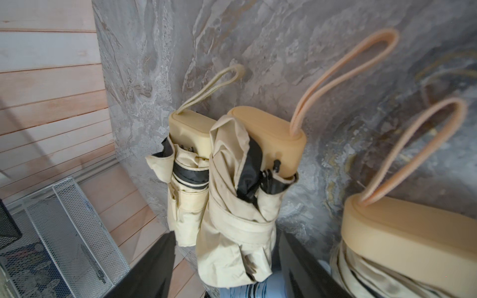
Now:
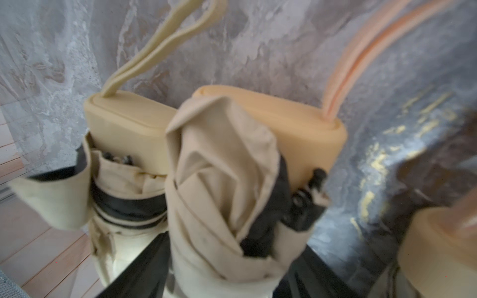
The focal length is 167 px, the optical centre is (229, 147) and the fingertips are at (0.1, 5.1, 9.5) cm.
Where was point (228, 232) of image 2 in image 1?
[230, 185]
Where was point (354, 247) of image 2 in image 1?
[328, 224]
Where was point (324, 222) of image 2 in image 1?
[306, 202]
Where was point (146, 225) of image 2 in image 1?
[198, 187]
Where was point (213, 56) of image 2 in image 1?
[235, 91]
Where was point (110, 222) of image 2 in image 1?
[180, 182]
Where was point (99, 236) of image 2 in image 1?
[174, 191]
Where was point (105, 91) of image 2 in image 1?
[179, 111]
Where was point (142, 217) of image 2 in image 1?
[197, 181]
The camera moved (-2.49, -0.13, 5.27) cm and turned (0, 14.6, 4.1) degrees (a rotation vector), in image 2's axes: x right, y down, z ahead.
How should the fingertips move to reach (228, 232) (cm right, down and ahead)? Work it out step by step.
Same point in image 1: (230, 185)
Lens distortion: small
Without the rotation = (230, 185) rotated by (0, -14.6, -4.1) degrees = (189, 188)
Parallax in y = 188 - 232 = -44 px
Pixels from centre = 188 - 147 = 41 px
Depth = (focal length * move down - pixels from centre * move ahead) / parallax = (167 * (-0.13) - 41 * 5.27) / (-44) = (-21.71 - 216.07) / (-44) = -237.78 / (-44) = 5.4 cm
Right of the camera ≈ 0.0 cm
Down from the camera ≈ 2.6 cm
From the fingertips = (right, down, depth) - fingertips = (0.0, 2.6, 5.4) - (0.1, 5.1, 9.5) = (-0.1, -2.5, -4.1) cm
Between the fingers? no
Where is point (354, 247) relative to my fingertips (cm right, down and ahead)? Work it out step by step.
Same point in image 1: (328, 224)
Lens distortion: small
Without the rotation = (328, 224) rotated by (0, -14.6, -4.1) degrees = (282, 211)
Parallax in x = 282 - 354 = -72 px
Pixels from centre = 282 - 229 = 53 px
Depth = (focal length * move right - pixels from centre * move ahead) / parallax = (167 * (-2.49) - 53 * 5.27) / (-72) = (-415.83 - 279.31) / (-72) = -695.14 / (-72) = 9.7 cm
Right of the camera ≈ 7.3 cm
Down from the camera ≈ 5.5 cm
From the fingertips = (right, down, depth) - fingertips = (7.3, 5.5, 9.7) - (0.1, 5.1, 9.5) = (7.2, 0.4, 0.2) cm
Between the fingers? no
